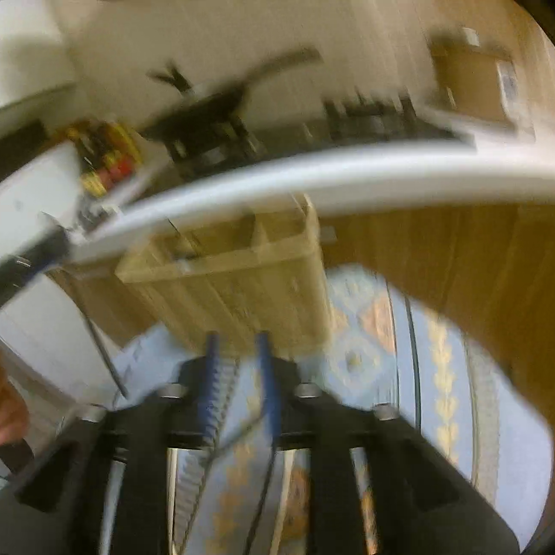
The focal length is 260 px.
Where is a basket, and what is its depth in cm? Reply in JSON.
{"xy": [240, 273], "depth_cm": 19.5}
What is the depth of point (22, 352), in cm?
52.2
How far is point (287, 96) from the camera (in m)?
0.700
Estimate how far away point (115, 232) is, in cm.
45.6
